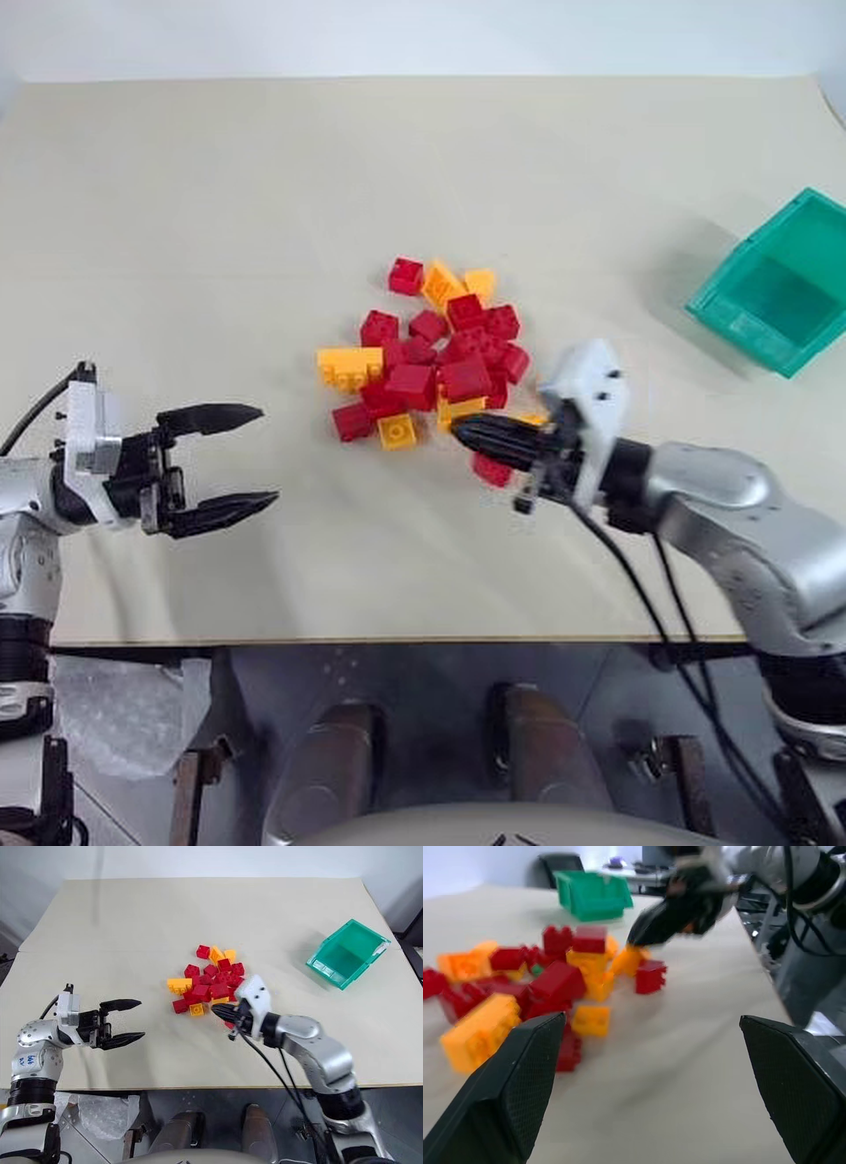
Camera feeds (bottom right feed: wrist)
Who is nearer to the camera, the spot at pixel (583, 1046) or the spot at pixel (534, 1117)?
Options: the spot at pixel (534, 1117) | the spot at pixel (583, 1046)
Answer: the spot at pixel (534, 1117)
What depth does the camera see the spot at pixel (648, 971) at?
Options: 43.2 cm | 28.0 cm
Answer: 28.0 cm
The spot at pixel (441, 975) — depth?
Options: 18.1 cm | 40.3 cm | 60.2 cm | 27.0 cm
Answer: 27.0 cm
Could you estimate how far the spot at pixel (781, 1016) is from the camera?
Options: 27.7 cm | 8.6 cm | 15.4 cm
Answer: 27.7 cm
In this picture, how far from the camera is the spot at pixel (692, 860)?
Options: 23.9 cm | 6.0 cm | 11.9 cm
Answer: 23.9 cm
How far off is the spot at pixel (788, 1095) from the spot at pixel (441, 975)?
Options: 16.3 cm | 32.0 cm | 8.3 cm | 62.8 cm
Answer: 32.0 cm
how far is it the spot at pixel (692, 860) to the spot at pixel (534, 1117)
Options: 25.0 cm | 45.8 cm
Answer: 25.0 cm
